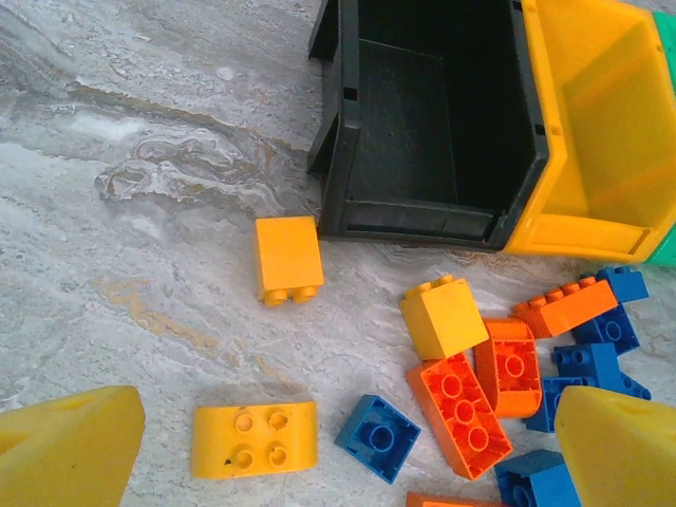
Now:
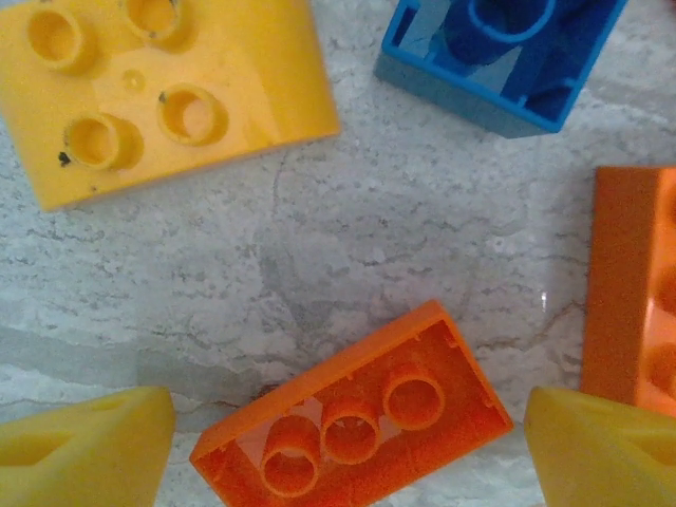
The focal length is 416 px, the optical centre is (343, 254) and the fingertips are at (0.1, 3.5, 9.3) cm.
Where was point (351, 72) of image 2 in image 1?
[324, 437]
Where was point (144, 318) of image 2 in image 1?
out of view
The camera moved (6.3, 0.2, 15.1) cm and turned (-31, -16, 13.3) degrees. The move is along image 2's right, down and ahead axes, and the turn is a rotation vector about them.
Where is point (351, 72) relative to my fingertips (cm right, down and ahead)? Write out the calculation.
In image 1: (324, 437)
Lens distortion: small
Without the rotation = (324, 437) rotated by (31, 16, -13.3) degrees = (456, 189)
Parallax in y = 189 - 72 = 117 px
Pixels from centre = 189 - 254 = -65 px
Depth = (focal length · move down - pixels from centre · move ahead) / parallax = (416 · 0.2 - (-65) · 15.1) / 117 = (83.2 - (-981.5)) / 117 = 1064.7 / 117 = 9.1 cm
Right of the camera = (x - centre x) · depth / focal length = (351 - 343) · 9.1 / 416 = 0.2 cm
Down from the camera = (y - centre y) · depth / focal length = (72 - 254) · 9.1 / 416 = -4.0 cm
From the fingertips = (right, down, depth) - fingertips = (0.2, -4.0, 9.1) - (0.1, 3.5, 9.3) = (0.1, -7.5, -0.2) cm
Between the fingers? no
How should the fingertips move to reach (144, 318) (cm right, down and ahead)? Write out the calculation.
In image 1: out of view, so can't triangulate
Estimated depth ≈ 9.6 cm
Right of the camera = (x - centre x) · depth / focal length = (144 - 343) · 9.6 / 416 = -4.6 cm
Down from the camera = (y - centre y) · depth / focal length = (318 - 254) · 9.6 / 416 = 1.5 cm
From the fingertips = (right, down, depth) - fingertips = (-4.6, 1.5, 9.6) - (0.1, 3.5, 9.3) = (-4.7, -2.0, 0.3) cm
Between the fingers? maybe
